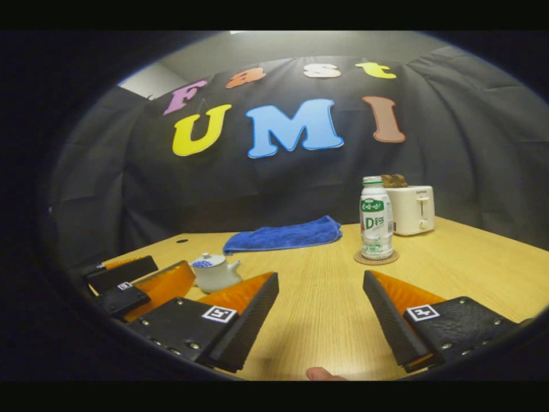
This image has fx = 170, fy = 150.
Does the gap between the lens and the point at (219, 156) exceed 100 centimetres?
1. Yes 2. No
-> 2
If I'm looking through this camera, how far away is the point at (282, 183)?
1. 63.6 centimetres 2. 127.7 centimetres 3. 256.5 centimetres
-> 1
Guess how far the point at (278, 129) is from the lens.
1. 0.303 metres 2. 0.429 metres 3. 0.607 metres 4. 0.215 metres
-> 3
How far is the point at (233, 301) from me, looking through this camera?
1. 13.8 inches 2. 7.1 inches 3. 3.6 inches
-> 3
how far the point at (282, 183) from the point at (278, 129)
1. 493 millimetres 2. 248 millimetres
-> 2
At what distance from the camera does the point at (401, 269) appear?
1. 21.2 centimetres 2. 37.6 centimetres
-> 1
